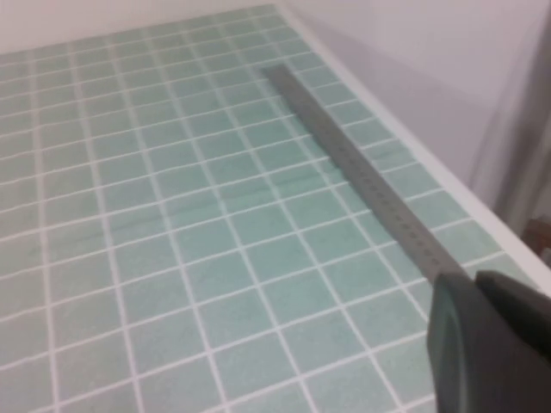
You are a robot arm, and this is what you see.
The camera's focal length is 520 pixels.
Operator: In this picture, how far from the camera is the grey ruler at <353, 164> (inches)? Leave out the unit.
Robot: 19.2
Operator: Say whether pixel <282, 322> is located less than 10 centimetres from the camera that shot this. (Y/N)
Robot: N.
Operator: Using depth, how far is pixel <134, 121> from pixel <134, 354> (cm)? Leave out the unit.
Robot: 28.4
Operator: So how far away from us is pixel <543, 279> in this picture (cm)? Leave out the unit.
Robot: 38.6
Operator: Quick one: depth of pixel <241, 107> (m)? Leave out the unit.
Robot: 0.566
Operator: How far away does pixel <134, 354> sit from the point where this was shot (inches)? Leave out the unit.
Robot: 13.8
